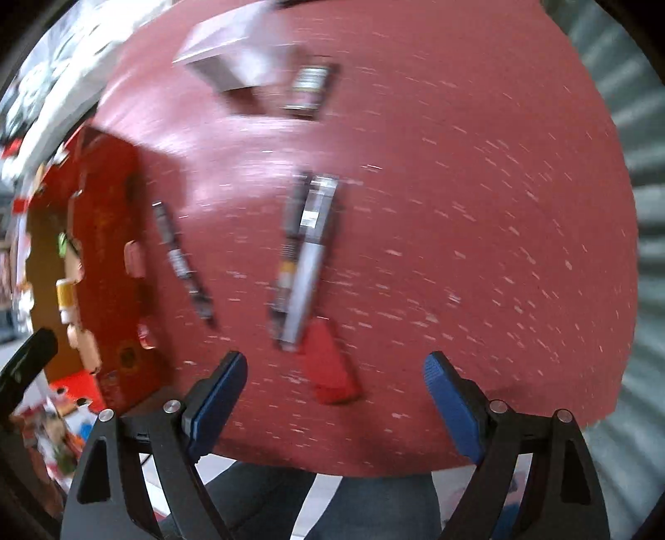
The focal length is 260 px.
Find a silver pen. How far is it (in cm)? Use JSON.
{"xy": [306, 265], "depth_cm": 20.2}
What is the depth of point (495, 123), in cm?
18.2
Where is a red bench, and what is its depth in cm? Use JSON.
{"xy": [457, 207], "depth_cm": 19.7}
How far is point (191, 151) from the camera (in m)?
0.210
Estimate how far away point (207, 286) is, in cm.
22.3
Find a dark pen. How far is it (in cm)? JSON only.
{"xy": [183, 265], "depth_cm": 22.0}
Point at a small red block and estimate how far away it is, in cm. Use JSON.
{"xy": [329, 365], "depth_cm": 21.5}
